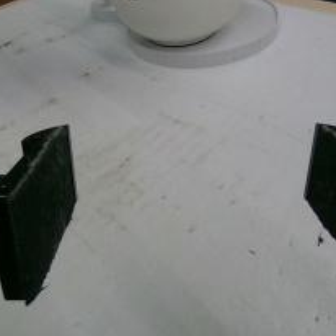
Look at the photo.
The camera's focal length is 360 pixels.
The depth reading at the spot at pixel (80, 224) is 225 mm.
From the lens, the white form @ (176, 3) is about 299 mm away.
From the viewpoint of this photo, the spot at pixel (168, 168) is 250 mm away.
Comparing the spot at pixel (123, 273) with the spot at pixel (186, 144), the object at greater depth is the spot at pixel (186, 144).
